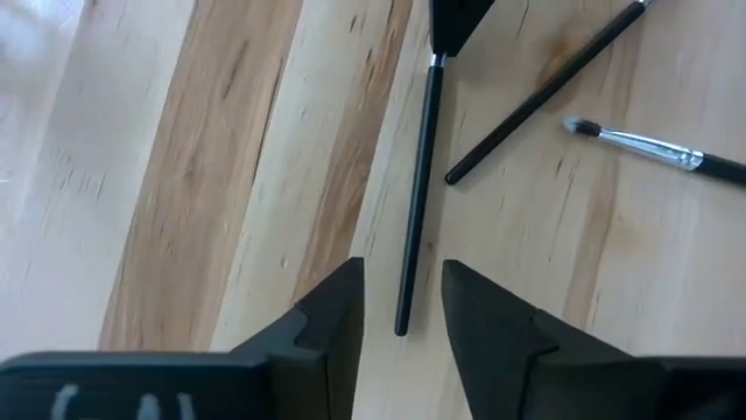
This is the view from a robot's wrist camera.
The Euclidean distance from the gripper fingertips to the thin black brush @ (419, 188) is 1.9 inches.
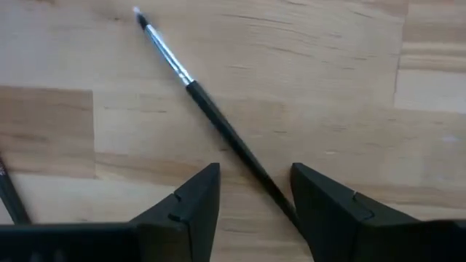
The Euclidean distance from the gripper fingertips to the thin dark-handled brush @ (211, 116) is 1.3 inches.
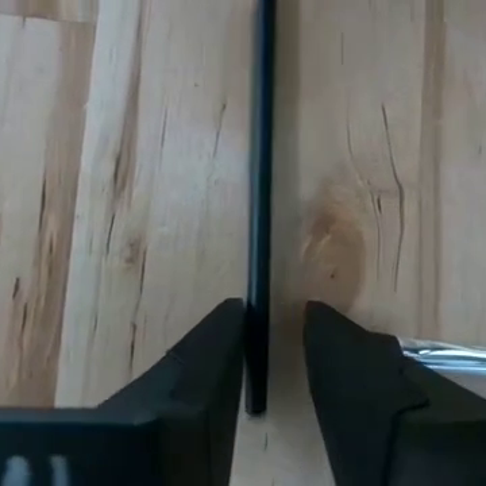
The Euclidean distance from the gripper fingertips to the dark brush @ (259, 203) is 1.2 inches.
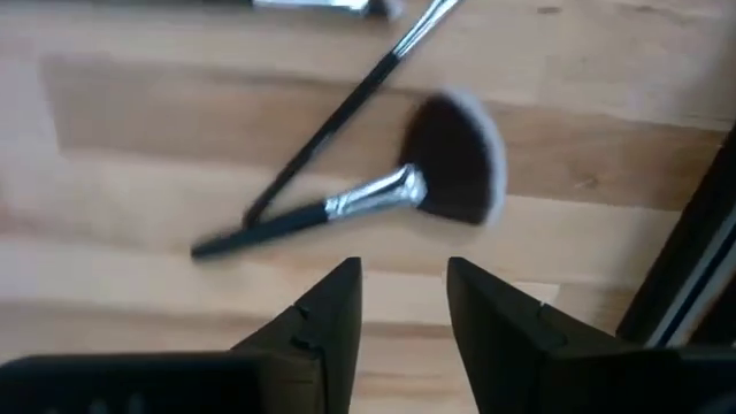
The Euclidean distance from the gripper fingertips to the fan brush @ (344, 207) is 2.7 inches.
